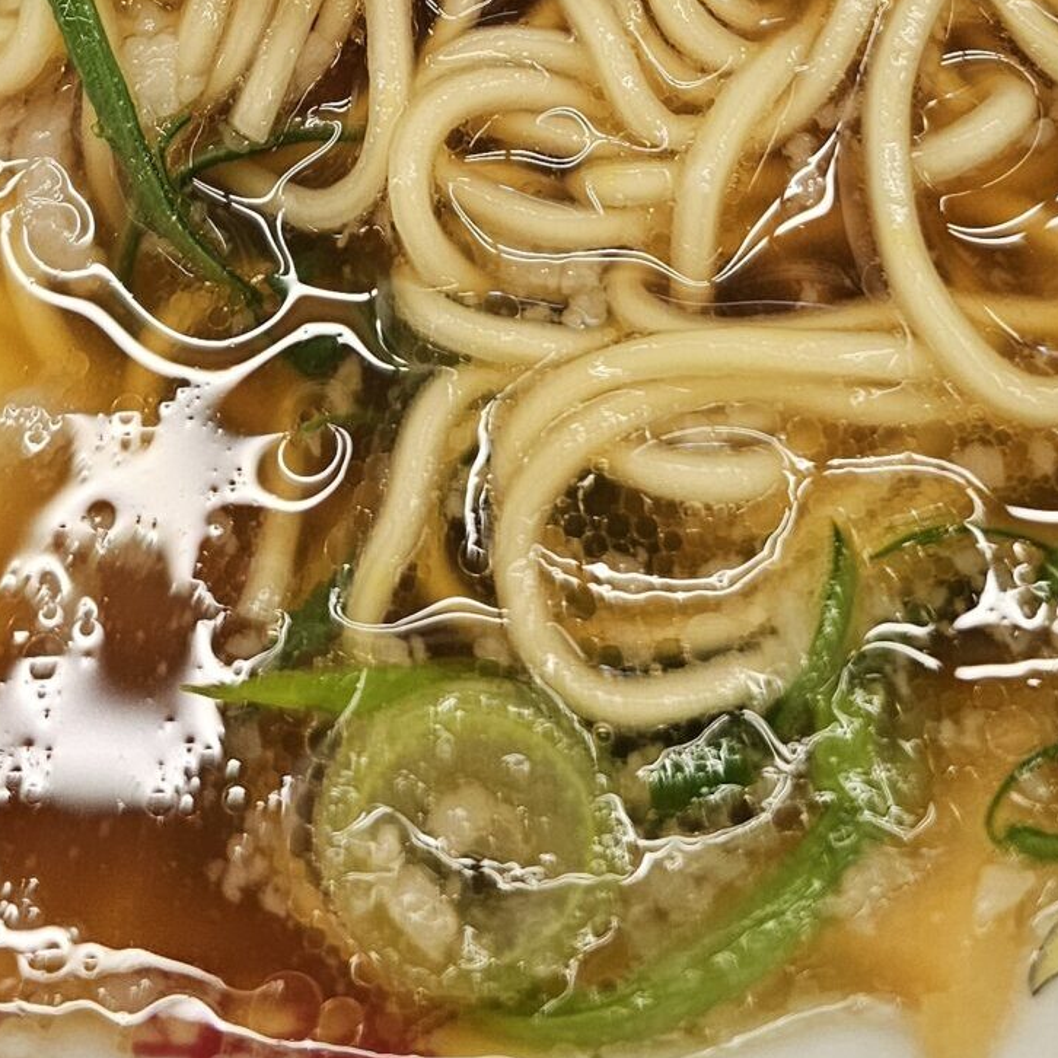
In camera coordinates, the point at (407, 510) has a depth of one hundred fifty-two millimetres.
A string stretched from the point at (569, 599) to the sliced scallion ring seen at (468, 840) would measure sixteen millimetres.
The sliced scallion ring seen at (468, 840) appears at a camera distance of one hundred forty-six millimetres.
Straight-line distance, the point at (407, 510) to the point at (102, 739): twenty-four millimetres.
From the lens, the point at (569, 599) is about one hundred fifty-two millimetres away.
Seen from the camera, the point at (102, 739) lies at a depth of one hundred fifty-one millimetres.
